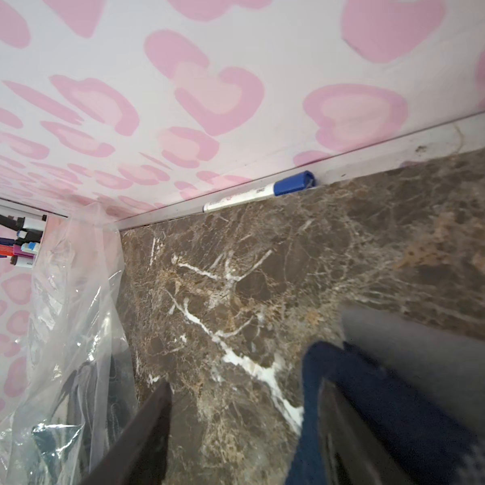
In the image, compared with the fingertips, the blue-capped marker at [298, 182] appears higher.
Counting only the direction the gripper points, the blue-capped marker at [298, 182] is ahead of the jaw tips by 0.14 meters.
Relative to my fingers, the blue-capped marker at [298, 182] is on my right.
